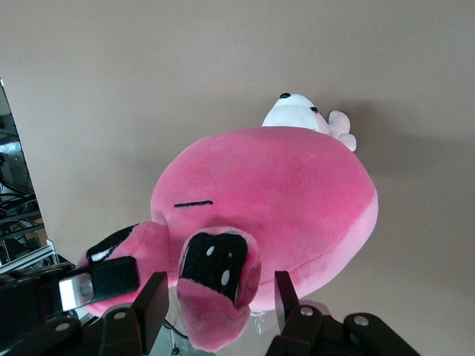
If they were exactly equal in size, which would fill more of the frame: the toy at (254, 202) or the small pale plush animal at (292, 110)? Answer: the toy
If the gripper must avoid moving toward the small pale plush animal at (292, 110), should it shift right or left in the camera image? Answer: left
Cutting away the image from the top down, is the toy at (254, 202) gone before the small pale plush animal at (292, 110)? Answer: no
With a gradient filter shading the upper part of the frame, which of the toy at (254, 202) or the small pale plush animal at (292, 110) receives heavier shading? Answer: the small pale plush animal
